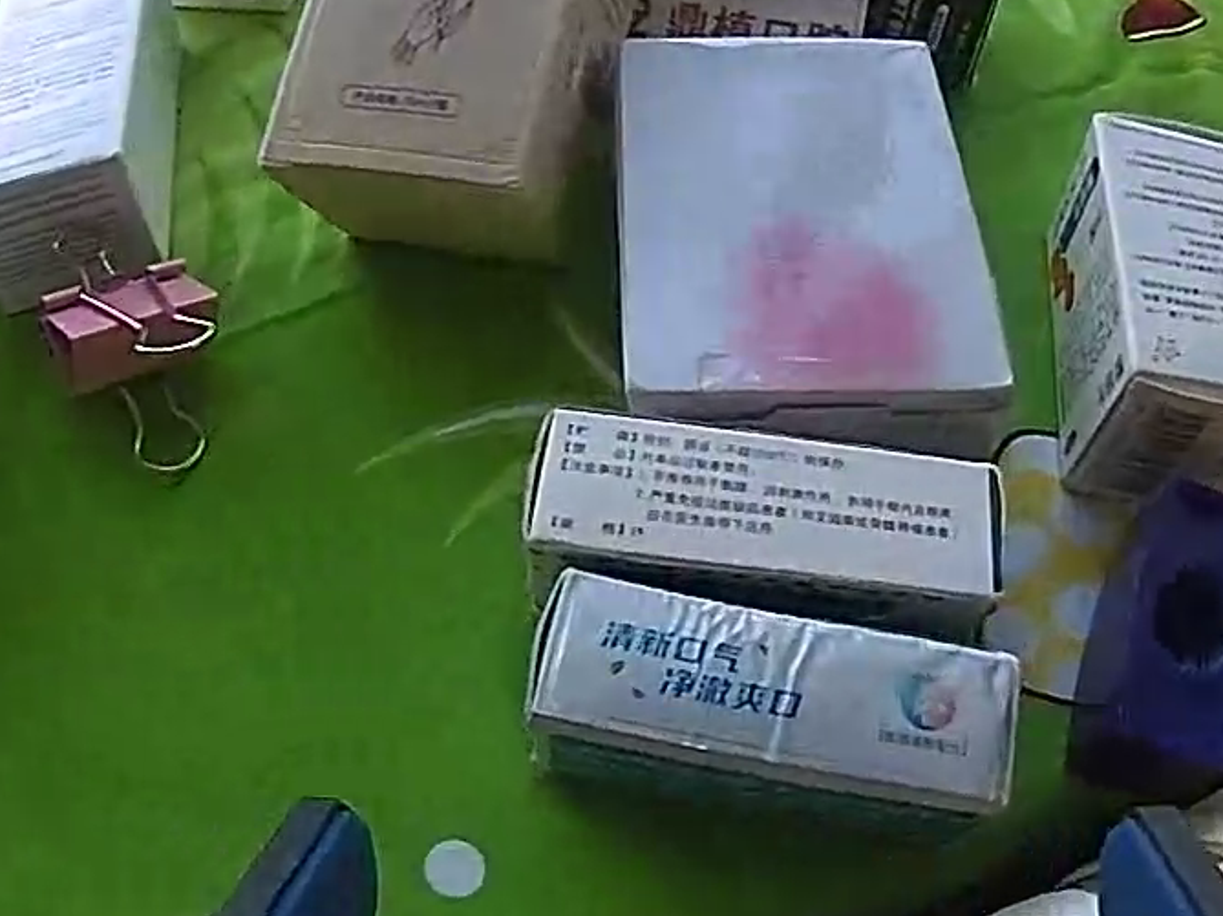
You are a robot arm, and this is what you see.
Sweeping the gripper from the image's right edge toward its left edge, which object does it meet first, the pink binder clip at (132, 326) or the dark blue pencil sharpener at (1174, 637)?
=> The dark blue pencil sharpener.
If a tool sweeps the dark blue pencil sharpener at (1174, 637) leftward in the camera image, does the dark blue pencil sharpener at (1174, 637) get closer to the pink binder clip at (132, 326)?
=> Yes.
Using screen coordinates where y increases downward, is the dy needed to move a cursor from the pink binder clip at (132, 326) to the dark blue pencil sharpener at (1174, 637) positive or negative?
=> Positive.
After mirroring the image top-to-bottom, which would appear higher, the dark blue pencil sharpener at (1174, 637) or the pink binder clip at (132, 326)?
=> The dark blue pencil sharpener.
